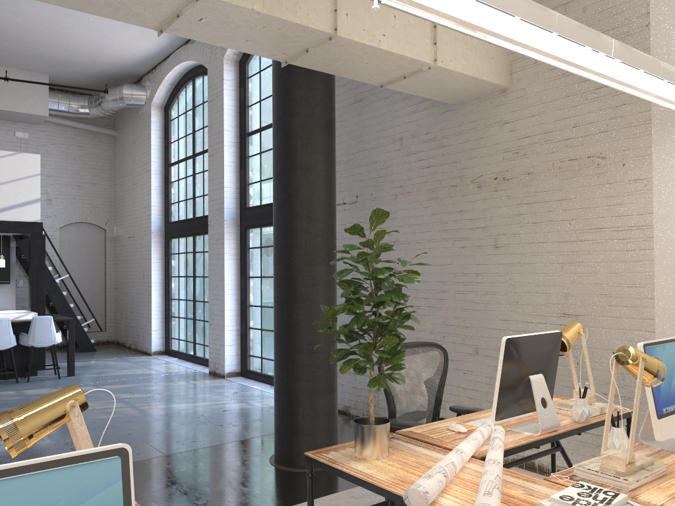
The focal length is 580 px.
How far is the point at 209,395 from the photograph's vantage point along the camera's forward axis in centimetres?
738

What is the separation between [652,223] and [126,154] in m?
10.8

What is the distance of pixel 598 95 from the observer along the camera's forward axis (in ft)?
13.3

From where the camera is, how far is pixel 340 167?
6404 mm

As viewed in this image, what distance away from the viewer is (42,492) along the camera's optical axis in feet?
3.49

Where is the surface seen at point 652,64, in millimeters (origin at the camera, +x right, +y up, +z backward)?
(1446, 907, -2680)

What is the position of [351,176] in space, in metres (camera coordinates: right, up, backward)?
(0.15, 0.91, -6.25)

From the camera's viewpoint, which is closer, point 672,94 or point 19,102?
point 672,94

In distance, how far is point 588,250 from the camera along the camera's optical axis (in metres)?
4.12

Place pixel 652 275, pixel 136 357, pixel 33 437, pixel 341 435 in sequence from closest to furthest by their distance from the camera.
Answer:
pixel 33 437 < pixel 652 275 < pixel 341 435 < pixel 136 357

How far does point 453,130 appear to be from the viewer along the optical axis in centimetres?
512

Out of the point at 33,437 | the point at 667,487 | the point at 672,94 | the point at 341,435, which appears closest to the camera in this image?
the point at 33,437

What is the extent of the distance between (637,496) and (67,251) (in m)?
12.3

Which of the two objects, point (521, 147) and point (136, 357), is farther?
point (136, 357)

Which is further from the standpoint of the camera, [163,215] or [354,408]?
[163,215]

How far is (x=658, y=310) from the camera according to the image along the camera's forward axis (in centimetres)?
375

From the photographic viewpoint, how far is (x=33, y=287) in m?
9.41

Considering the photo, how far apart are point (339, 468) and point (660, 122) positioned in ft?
9.90

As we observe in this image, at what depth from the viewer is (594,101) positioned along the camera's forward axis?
13.4 feet

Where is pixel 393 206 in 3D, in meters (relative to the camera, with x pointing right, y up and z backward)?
(0.55, 0.54, -5.73)

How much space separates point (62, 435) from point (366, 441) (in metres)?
4.28

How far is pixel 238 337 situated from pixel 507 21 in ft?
23.6

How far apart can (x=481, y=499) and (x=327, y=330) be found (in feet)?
3.02
